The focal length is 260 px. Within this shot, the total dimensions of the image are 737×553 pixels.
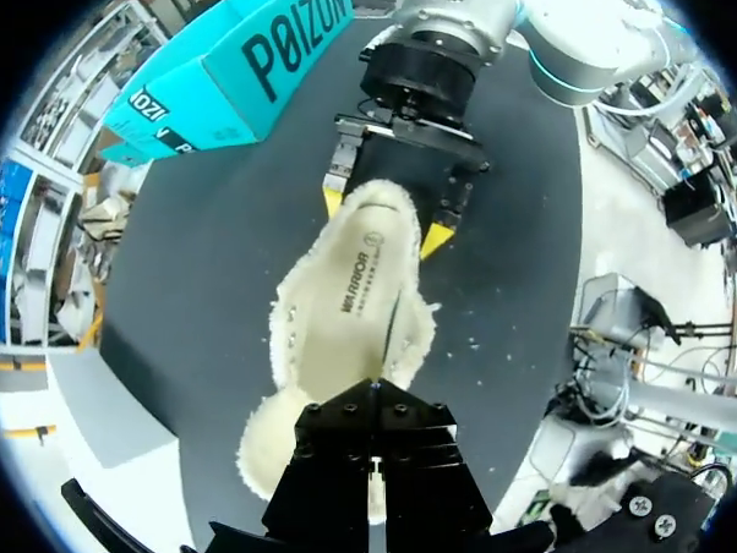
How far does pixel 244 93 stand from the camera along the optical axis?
208mm

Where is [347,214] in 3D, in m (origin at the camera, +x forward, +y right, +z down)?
(0.208, -0.018, -0.051)

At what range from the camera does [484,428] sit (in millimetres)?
197

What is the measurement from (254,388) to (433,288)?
0.205 m

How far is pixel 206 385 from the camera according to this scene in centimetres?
23.7

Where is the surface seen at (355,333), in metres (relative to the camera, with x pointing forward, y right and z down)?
(0.198, -0.010, 0.044)

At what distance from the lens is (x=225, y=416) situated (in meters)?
0.228

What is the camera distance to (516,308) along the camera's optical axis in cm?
21.4

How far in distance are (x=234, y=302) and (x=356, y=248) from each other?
5.74 inches

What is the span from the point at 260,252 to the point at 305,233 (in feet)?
0.177

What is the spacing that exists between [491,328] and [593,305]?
855mm

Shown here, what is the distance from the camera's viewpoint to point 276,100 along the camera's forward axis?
26.5 cm

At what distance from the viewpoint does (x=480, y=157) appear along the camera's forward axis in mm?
172

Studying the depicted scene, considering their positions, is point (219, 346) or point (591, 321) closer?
point (219, 346)

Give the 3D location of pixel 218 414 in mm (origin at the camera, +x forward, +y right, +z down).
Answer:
(229, -173, 154)

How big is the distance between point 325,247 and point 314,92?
0.250m

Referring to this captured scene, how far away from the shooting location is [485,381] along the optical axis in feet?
0.676

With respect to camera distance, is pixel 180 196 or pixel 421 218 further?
pixel 180 196

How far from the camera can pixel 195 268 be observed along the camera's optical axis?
0.865 feet

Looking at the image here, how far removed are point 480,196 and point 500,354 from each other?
0.156m

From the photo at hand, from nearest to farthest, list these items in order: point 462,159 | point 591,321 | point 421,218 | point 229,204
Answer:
point 462,159
point 421,218
point 229,204
point 591,321

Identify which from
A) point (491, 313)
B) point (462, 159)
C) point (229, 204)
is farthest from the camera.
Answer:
point (229, 204)

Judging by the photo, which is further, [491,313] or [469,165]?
[491,313]
